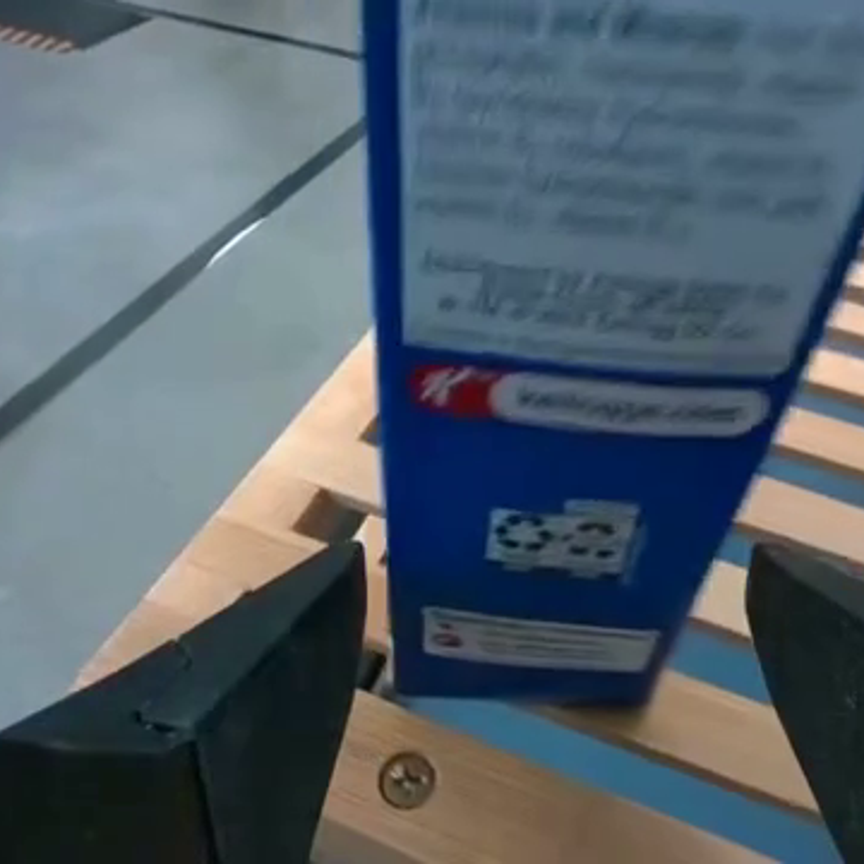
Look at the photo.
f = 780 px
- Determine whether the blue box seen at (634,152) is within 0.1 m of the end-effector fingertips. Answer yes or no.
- Yes.
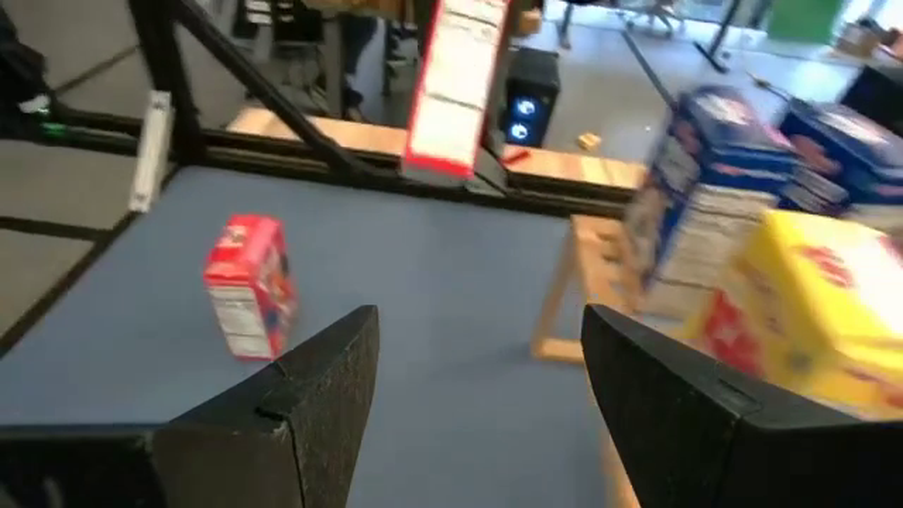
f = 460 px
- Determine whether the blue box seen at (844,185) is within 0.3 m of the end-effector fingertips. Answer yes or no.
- Yes.
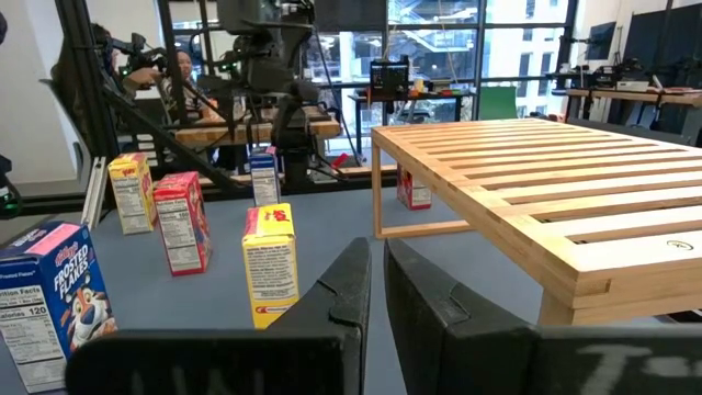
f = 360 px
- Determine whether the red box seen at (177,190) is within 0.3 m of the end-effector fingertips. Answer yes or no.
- No.
